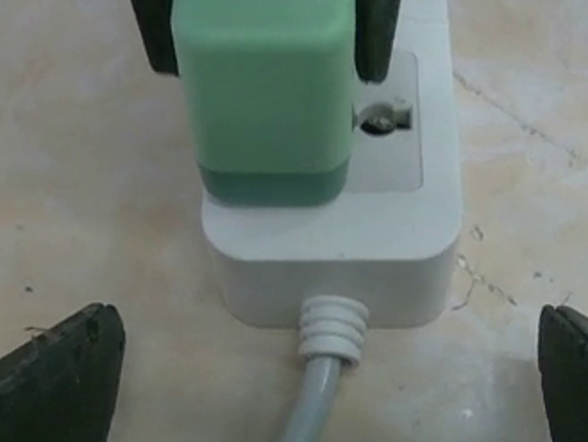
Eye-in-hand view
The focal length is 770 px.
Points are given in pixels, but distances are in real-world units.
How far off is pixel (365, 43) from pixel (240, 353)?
Approximately 7.3 centimeters.
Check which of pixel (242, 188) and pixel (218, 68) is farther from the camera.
Pixel (242, 188).
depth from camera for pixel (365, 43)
It's 12.3 centimeters away.
